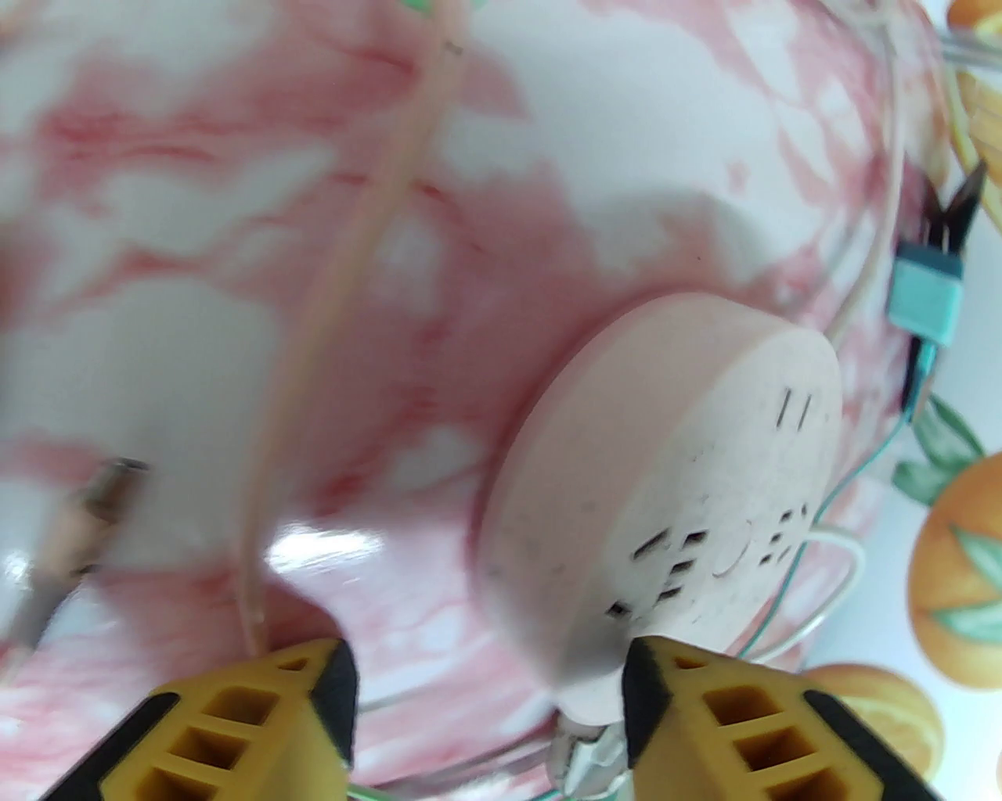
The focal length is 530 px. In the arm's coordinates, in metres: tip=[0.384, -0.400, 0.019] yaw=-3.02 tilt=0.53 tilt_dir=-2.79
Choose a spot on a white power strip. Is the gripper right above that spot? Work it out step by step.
White power strip: pixel (655, 496)
Where the gripper would land: (431, 614)
Error right in the image ≈ 0.022 m
Error up in the image ≈ 0.036 m
Image right, in the arm's axes = (cos(yaw), sin(yaw)) = (cos(-3.02), sin(-3.02)) = (-0.993, -0.121)
Image up, in the arm's axes = (-sin(yaw), cos(yaw)) = (0.121, -0.993)
Move = error right * image right + error up * image up = 0.022 * (-0.993, -0.121) + 0.036 * (0.121, -0.993) = (-0.017, -0.038) m
New position = tip + move = (0.384, -0.400) + (-0.017, -0.038) = (0.367, -0.438) m
Distance to move = sqrt((-0.017)^2 + (-0.038)^2) = 0.042 m
Lined up (within 0.02 m)? 0.042 >= 0.02, so no
